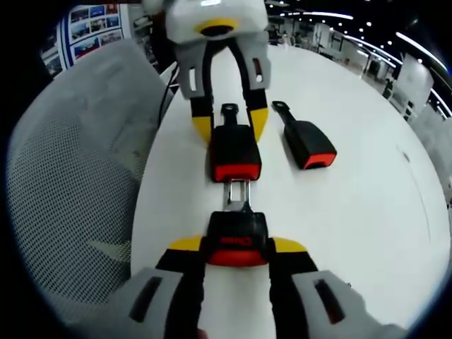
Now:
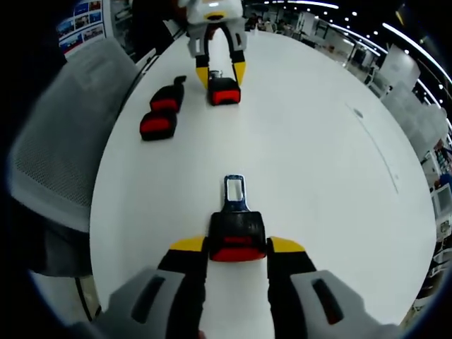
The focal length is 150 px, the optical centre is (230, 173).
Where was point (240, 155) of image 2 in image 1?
[339, 253]
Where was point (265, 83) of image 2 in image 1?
[337, 128]
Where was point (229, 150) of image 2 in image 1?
[330, 249]
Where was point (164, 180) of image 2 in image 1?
[255, 299]
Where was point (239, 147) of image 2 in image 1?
[338, 242]
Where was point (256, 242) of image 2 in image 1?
on the gripper
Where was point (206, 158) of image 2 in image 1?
hidden
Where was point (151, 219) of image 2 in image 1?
out of view
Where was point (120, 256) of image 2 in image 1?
out of view
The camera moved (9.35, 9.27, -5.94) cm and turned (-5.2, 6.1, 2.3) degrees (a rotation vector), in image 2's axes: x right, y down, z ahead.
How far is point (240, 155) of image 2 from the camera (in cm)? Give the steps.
In image 1: (339, 253)
Lens distortion: too large to triangulate
Estimated depth: about 18.9 cm
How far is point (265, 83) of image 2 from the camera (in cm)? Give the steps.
In image 1: (337, 128)
Lens distortion: too large to triangulate
Estimated depth: about 29.3 cm
